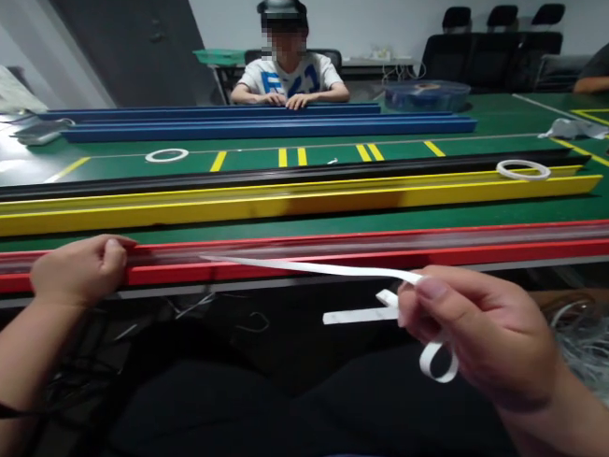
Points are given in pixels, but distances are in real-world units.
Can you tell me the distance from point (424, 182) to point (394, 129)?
1.700 feet

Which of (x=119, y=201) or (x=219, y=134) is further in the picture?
(x=219, y=134)

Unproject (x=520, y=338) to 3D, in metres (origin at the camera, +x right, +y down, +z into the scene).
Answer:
(0.106, 0.072, 0.131)

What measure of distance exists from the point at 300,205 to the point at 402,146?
502 millimetres

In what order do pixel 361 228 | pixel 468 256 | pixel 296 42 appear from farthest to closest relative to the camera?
pixel 296 42, pixel 361 228, pixel 468 256

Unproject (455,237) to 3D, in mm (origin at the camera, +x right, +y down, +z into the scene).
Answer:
(239, 19, 432)

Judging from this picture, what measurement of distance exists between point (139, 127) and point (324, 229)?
94.6cm

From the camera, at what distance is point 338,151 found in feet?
2.73

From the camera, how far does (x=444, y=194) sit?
1.696 ft

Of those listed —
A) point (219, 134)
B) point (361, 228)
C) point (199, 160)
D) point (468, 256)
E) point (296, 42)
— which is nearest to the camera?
point (468, 256)

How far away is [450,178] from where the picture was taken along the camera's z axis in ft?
1.80

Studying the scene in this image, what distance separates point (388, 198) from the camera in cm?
51.8

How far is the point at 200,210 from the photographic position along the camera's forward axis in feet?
1.85

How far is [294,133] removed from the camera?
3.177ft

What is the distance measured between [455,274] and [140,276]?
0.42m

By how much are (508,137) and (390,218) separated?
0.67 m

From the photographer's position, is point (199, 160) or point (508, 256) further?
point (199, 160)

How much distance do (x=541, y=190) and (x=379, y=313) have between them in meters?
0.56

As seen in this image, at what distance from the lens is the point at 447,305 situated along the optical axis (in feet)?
0.45

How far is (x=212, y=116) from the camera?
1.13 metres

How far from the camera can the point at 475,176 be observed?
1.795 ft

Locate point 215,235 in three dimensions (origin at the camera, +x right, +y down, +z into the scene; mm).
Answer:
(-154, 16, 533)

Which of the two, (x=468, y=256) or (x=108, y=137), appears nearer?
(x=468, y=256)
